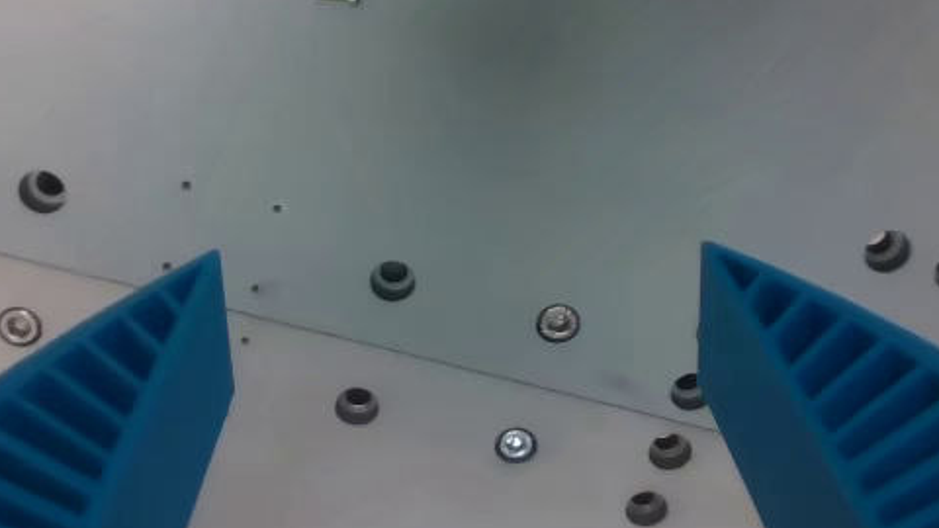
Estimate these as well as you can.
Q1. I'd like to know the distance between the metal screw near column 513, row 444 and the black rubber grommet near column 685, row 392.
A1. Somewhere around 8 cm.

